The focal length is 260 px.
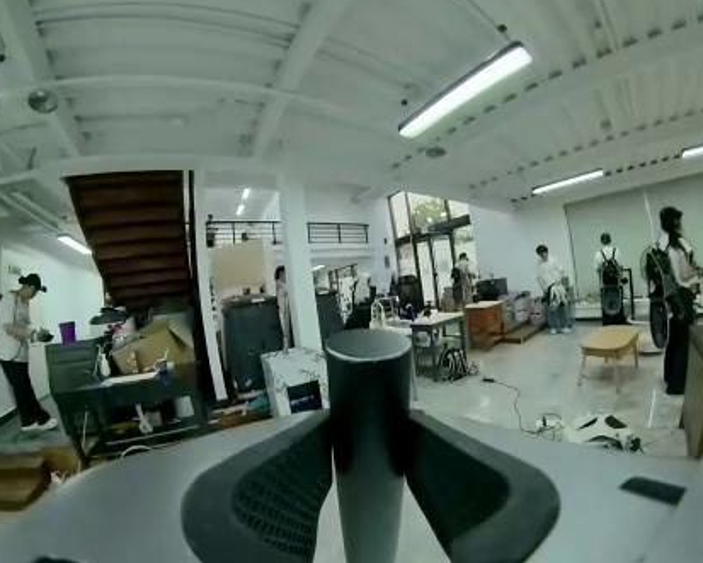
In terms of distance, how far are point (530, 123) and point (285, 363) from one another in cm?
354.1

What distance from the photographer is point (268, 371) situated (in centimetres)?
202.9

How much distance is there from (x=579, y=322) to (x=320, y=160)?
19.301ft

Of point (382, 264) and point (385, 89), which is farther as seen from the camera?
point (382, 264)

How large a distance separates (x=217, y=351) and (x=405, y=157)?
3204mm

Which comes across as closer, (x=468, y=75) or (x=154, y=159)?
(x=468, y=75)

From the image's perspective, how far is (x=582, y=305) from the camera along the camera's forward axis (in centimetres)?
422.0

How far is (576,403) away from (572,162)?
3634mm

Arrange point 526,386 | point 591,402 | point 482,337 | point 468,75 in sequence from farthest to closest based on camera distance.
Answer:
point 482,337
point 526,386
point 591,402
point 468,75

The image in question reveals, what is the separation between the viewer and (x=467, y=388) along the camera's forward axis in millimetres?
2678

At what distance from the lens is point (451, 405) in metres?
2.339

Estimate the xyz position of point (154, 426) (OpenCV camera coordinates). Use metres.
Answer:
(-1.686, 1.204, 1.701)

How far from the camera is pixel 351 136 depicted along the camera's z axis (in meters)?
2.616

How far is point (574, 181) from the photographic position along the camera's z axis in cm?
310.5

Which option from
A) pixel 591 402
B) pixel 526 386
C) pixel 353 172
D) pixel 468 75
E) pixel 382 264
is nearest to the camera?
pixel 468 75

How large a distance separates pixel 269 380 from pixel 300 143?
2.426 meters

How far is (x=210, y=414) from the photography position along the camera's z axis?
207.2 cm

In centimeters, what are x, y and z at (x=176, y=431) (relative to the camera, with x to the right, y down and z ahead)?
(-140.7, 117.3, 164.7)

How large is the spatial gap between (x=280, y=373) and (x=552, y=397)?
2.592 m

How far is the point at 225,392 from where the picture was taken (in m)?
2.295

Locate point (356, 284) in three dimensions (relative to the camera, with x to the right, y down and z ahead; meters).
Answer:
(0.078, 0.052, 3.909)

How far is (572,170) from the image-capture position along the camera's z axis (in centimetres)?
334.6

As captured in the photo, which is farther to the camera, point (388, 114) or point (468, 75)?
point (388, 114)
